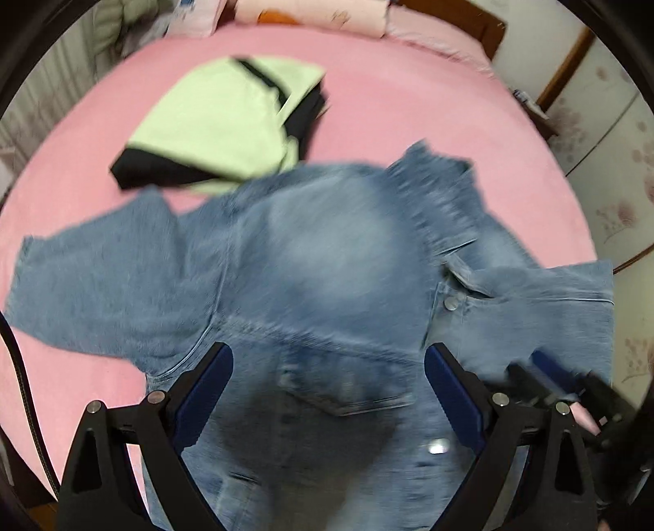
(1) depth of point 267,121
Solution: 0.295 m
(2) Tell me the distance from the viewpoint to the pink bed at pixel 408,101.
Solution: 0.452 m
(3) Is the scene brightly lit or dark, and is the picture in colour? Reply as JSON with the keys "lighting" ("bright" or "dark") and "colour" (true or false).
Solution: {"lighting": "bright", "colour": true}
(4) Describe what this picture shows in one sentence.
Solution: Black gripper jaws with blue pads reach over a blue jacket spread on a pink bed, with a folded lime-green and black garment lying behind it.
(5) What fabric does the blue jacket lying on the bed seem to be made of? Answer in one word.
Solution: Denim
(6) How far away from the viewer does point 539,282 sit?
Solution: 0.304 m
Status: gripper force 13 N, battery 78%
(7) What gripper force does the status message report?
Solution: 13 N
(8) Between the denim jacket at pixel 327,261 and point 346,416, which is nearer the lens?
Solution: point 346,416
